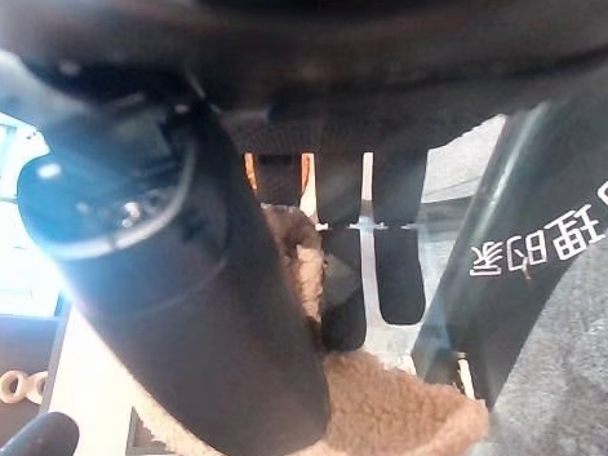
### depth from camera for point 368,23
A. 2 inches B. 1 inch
A

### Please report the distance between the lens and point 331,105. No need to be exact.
2 inches

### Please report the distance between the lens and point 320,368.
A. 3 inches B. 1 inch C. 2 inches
A

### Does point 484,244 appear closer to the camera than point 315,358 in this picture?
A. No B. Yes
A

